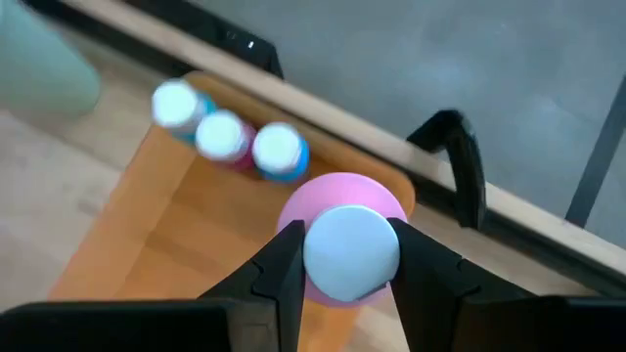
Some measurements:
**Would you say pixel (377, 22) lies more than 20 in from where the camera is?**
Yep

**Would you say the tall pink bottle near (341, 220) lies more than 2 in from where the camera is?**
Yep

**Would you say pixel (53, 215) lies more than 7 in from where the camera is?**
Yep

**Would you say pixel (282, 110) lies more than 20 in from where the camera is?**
Nope

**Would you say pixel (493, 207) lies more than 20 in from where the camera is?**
Nope

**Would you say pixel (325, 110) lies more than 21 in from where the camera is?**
Nope

